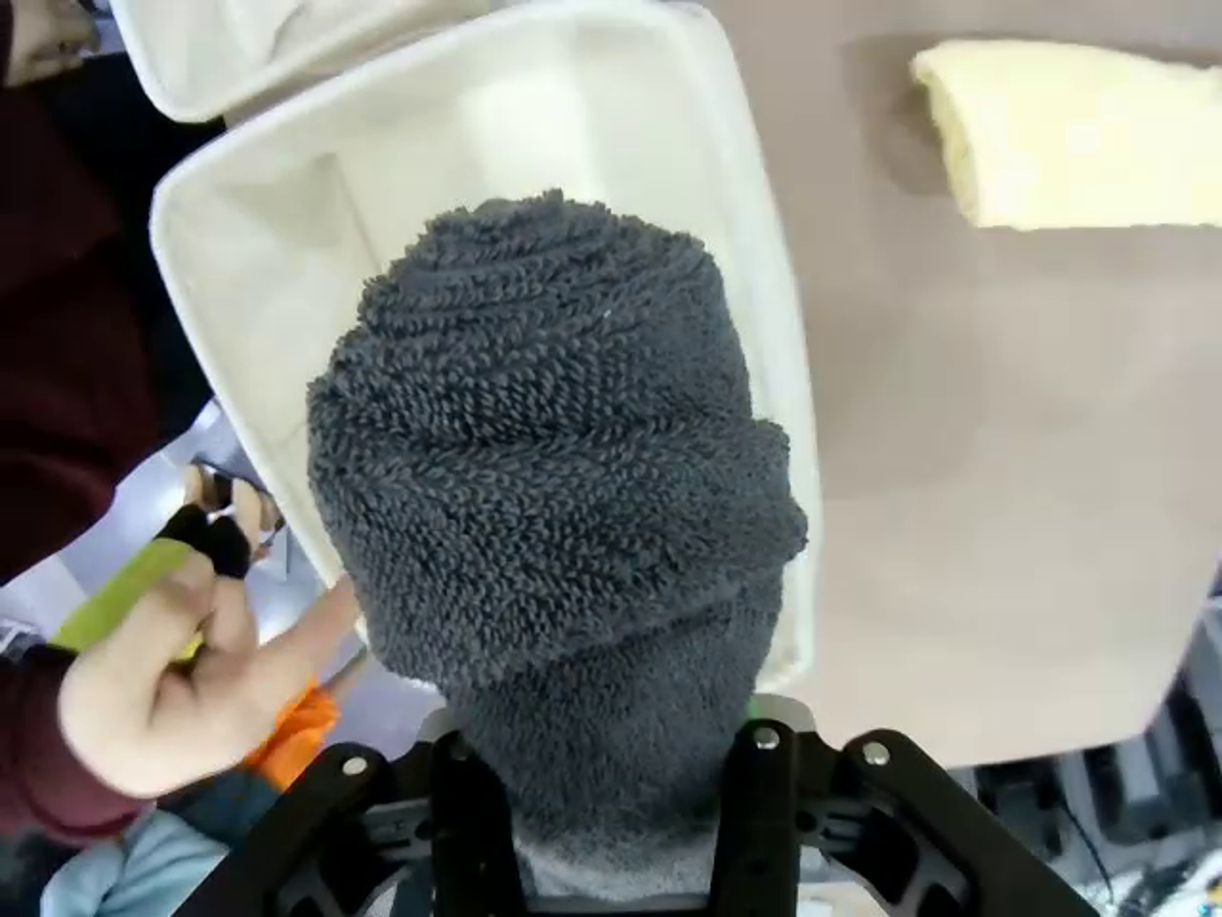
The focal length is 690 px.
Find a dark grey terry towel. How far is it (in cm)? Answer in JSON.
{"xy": [566, 524], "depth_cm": 8.4}
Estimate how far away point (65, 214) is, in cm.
34.8
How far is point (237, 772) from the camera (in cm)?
131.7
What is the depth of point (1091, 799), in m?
1.172
